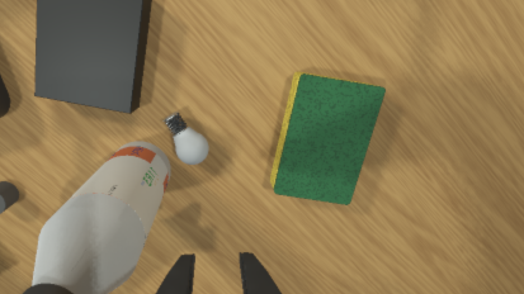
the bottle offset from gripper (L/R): left by 2.6 inches
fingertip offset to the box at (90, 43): left by 3.9 inches, up by 4.9 inches, forward by 3.8 inches
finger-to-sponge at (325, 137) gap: 5.6 inches
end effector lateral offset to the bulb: left by 1.0 inches
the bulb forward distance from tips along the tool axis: 3.9 inches
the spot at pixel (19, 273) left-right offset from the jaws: left by 8.6 inches
